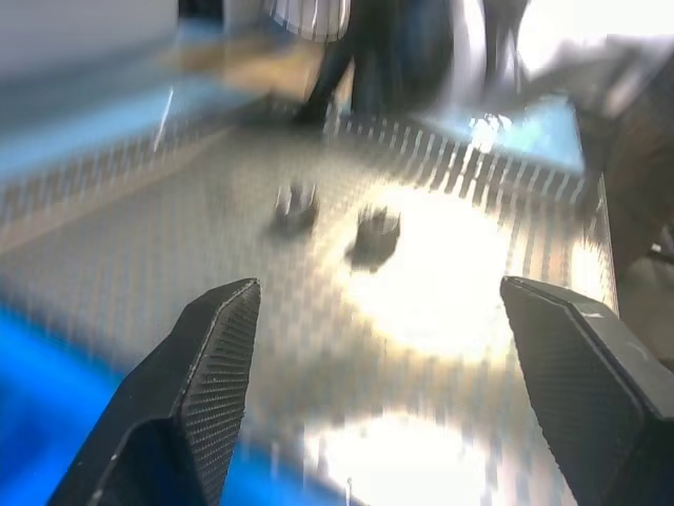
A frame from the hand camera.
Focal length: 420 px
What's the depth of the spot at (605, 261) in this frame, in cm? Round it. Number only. 31
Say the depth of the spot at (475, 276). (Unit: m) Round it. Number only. 0.30
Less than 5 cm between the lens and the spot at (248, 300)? nope
